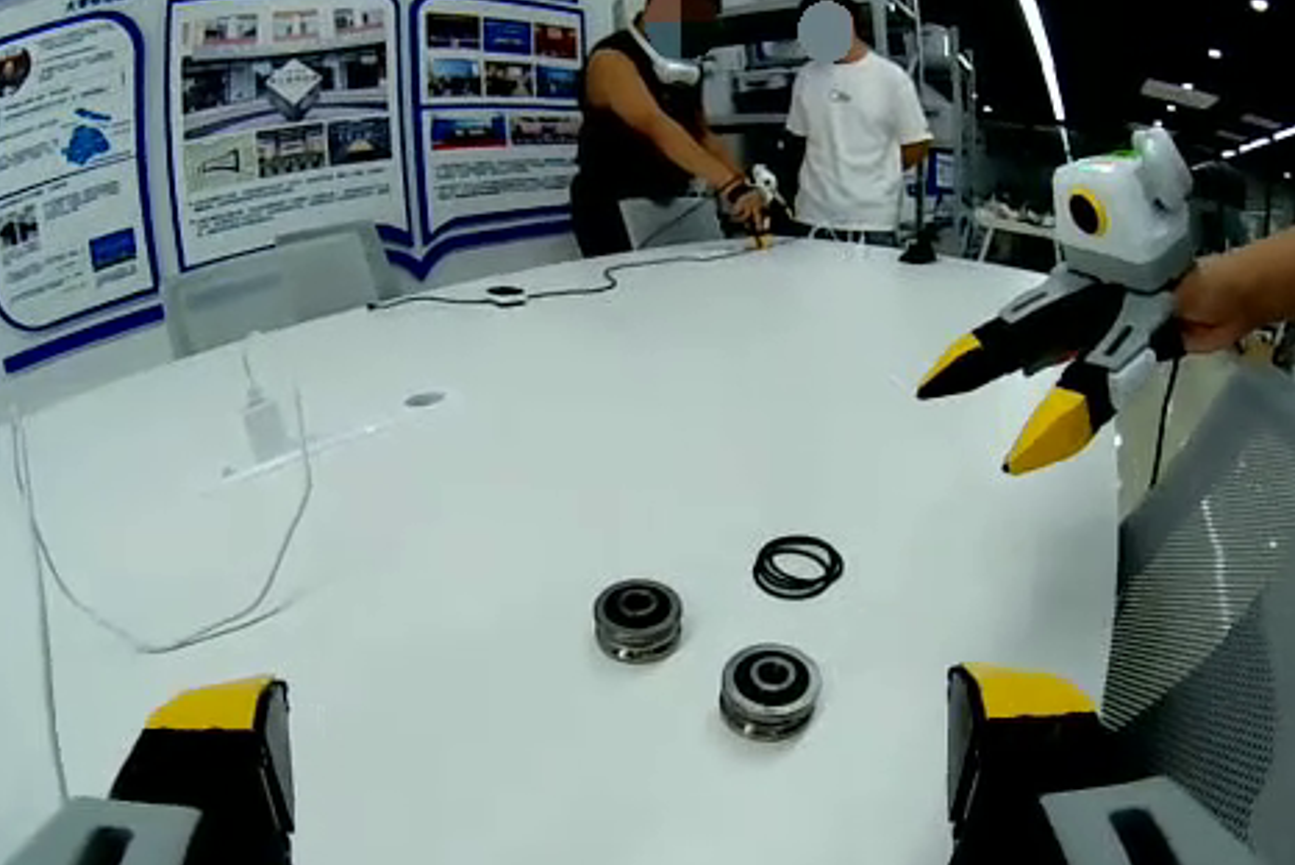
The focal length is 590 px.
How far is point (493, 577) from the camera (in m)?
0.317
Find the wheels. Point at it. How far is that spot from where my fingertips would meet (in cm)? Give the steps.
Where the fingertips would meet: at (625, 686), depth ≈ 11.6 cm
Wheels: at (637, 618), depth ≈ 25.5 cm
Forward = object depth − fingertip depth = 25.5 − 11.6 = 13.9 cm
Right of the fingertips ≈ 1.0 cm
Down from the fingertips ≈ 3.6 cm
Total distance = √(forward² + right² + down²) = √(13.9² + 1.0² + 3.6²) = 14.4 cm
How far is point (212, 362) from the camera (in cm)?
78.3
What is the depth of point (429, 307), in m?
0.996
